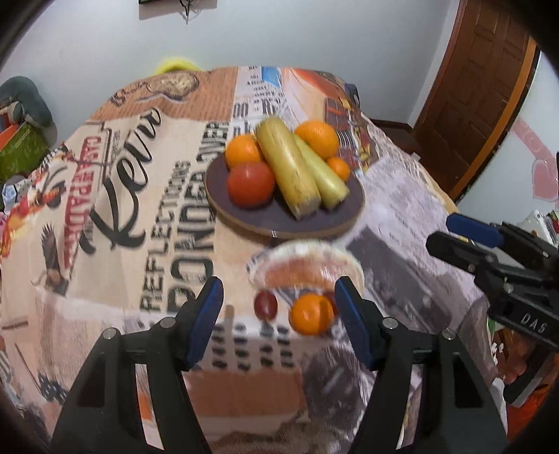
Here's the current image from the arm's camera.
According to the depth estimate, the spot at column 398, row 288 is 20.1 cm from the camera.
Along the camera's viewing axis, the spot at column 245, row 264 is 19.7 cm out.
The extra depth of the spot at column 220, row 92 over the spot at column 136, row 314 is 25.7 cm.
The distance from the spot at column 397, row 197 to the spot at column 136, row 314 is 35.3 cm.
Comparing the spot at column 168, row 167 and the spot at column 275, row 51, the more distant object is the spot at column 275, row 51.
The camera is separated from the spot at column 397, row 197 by 28.4 cm.
